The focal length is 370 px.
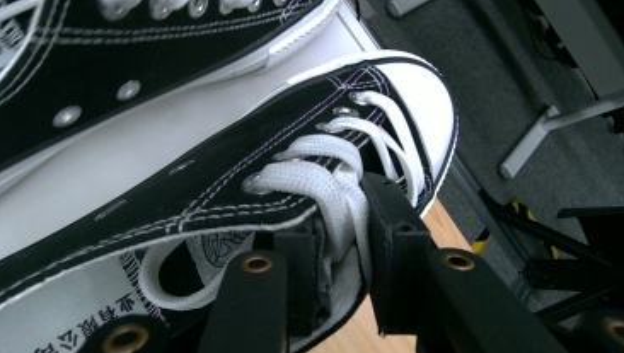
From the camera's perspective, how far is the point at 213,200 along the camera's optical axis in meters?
0.091

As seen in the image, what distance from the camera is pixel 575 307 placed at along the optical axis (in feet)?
3.894

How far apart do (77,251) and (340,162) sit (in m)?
0.070

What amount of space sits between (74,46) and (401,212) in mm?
99

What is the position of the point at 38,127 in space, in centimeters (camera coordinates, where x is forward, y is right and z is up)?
(11.3, -8.6, 1.5)

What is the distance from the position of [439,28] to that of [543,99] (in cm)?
65.3

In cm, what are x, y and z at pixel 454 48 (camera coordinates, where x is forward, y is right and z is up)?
(157.4, 60.1, 54.2)

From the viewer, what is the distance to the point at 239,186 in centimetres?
9.5

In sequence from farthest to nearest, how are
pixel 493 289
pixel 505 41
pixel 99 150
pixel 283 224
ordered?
pixel 505 41 > pixel 99 150 > pixel 283 224 > pixel 493 289

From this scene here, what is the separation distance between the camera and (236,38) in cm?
15.3

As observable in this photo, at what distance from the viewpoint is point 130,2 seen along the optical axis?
0.341 ft

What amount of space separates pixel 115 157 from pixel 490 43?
1.867m

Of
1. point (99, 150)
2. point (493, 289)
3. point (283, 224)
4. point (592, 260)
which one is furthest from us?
point (592, 260)

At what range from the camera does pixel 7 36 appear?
0.133 metres

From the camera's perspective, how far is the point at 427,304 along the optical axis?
0.075 meters

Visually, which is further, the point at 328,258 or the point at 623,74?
the point at 623,74

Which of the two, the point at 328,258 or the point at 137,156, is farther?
the point at 137,156

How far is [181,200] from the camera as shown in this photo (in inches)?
3.59

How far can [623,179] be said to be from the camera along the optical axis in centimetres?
192.4

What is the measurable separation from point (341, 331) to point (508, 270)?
130.4 centimetres

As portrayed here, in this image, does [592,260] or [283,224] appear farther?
[592,260]

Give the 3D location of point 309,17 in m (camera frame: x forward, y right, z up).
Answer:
(0.179, -0.001, 0.077)
